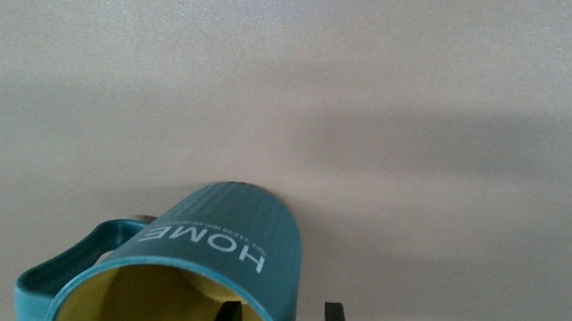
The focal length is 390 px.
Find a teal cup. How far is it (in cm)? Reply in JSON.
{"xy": [141, 288], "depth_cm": 18.5}
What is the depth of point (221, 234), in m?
0.142
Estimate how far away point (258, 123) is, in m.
0.201
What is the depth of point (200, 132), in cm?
20.4
